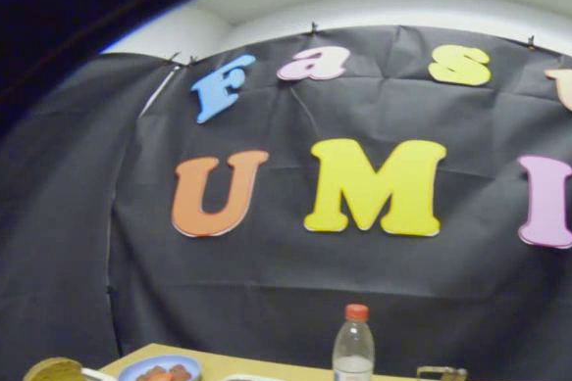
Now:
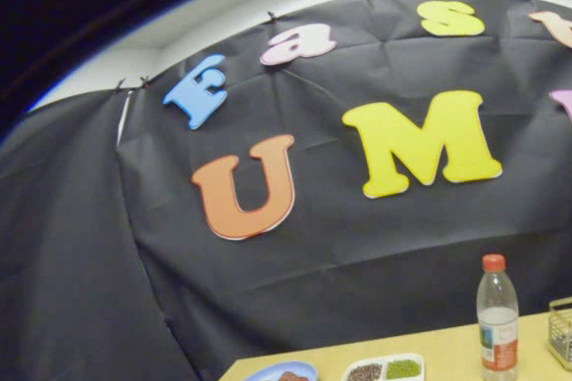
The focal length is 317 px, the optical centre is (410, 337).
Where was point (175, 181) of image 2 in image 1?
[164, 166]
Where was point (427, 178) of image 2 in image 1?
[364, 223]
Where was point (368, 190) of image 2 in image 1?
[308, 222]
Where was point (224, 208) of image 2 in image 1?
[188, 203]
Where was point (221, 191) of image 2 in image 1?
[192, 187]
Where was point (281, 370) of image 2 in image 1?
[176, 362]
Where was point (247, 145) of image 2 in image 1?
[230, 152]
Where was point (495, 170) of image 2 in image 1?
[432, 229]
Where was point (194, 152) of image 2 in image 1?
[189, 144]
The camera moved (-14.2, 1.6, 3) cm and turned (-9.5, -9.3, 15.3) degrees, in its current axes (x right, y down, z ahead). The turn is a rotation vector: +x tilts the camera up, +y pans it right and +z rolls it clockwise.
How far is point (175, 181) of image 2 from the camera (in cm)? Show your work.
In image 1: (164, 166)
Lens distortion: too large to triangulate
Depth by eye ≈ 63.1 cm
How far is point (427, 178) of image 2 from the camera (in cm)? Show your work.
In image 1: (364, 223)
Lens distortion: too large to triangulate
Depth by eye ≈ 71.0 cm
